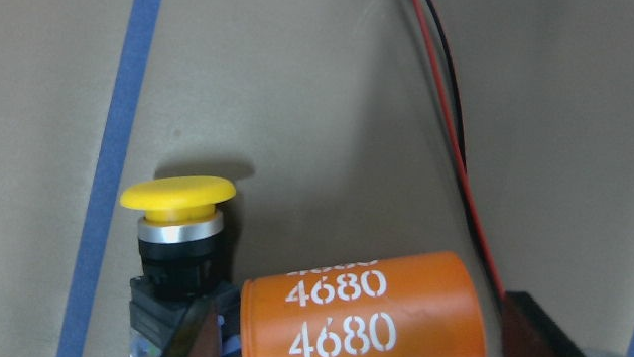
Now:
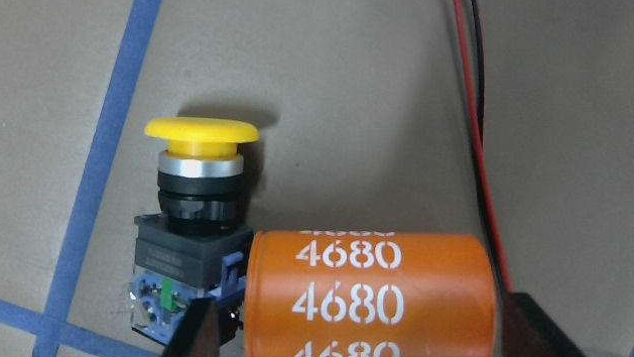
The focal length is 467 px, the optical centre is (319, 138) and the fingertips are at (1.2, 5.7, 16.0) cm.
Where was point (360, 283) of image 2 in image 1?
[351, 315]
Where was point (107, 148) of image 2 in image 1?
[103, 214]
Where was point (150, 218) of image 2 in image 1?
[142, 281]
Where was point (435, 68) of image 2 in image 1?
[414, 104]
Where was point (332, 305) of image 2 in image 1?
[327, 341]
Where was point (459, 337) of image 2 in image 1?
[452, 354]
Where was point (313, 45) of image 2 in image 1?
[296, 95]
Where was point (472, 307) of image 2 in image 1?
[460, 322]
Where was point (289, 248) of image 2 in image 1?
[278, 292]
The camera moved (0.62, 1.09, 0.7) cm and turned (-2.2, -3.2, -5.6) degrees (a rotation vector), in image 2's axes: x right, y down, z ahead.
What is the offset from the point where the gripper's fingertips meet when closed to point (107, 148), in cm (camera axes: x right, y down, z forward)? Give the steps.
Same point in image 1: (103, 214)
Lens distortion: small
Corrected for the turn = (103, 214) rotated by (2.2, 3.2, 5.6) degrees = (129, 175)
Parallax in y = 175 − 148 = 27 px
Pixels from centre = 175 − 138 = 37 px
Depth = (focal length × move down − pixels from centre × move ahead) ÷ parallax = (467 × 1.09 − 37 × 0.7) ÷ 27 = (509.03 − 25.9) ÷ 27 = 483.13 ÷ 27 = 17.9 cm
Right of the camera = (x − centre x) × depth ÷ focal length = (107 − 319) × 17.9 ÷ 467 = -8.1 cm
Down from the camera = (y − centre y) × depth ÷ focal length = (148 − 138) × 17.9 ÷ 467 = 0.4 cm
From the fingertips = (right, down, depth) − fingertips = (-8.1, 0.4, 17.9) − (1.2, 5.7, 16.0) = (-9.3, -5.3, 1.9) cm
Between the fingers? no
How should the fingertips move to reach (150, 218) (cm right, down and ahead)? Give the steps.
Same point in image 1: (142, 281)
Lens distortion: small
Corrected for the turn = (142, 281) rotated by (2.2, 3.2, 5.6) degrees = (161, 243)
Parallax in y = 243 − 218 = 25 px
Pixels from centre = 243 − 138 = 105 px
Depth = (focal length × move down − pixels from centre × move ahead) ÷ parallax = (467 × 1.09 − 105 × 0.7) ÷ 25 = (509.03 − 73.5) ÷ 25 = 435.53 ÷ 25 = 17.4 cm
Right of the camera = (x − centre x) × depth ÷ focal length = (150 − 319) × 17.4 ÷ 467 = -6.3 cm
Down from the camera = (y − centre y) × depth ÷ focal length = (218 − 138) × 17.4 ÷ 467 = 3.0 cm
From the fingertips = (right, down, depth) − fingertips = (-6.3, 3.0, 17.4) − (1.2, 5.7, 16.0) = (-7.5, -2.7, 1.4) cm
Between the fingers? no
